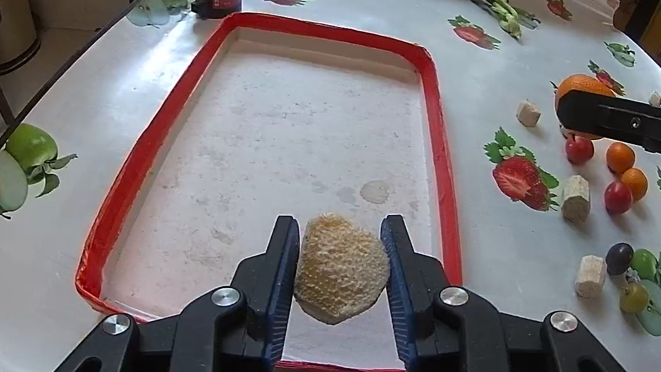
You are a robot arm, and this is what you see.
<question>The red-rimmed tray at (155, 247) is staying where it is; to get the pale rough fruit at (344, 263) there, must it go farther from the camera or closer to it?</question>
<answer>farther</answer>
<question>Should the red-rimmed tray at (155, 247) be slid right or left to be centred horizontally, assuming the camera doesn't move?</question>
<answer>right</answer>
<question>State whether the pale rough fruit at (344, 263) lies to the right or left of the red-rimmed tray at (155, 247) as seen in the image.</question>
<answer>right</answer>
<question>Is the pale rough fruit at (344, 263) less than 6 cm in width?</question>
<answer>yes</answer>
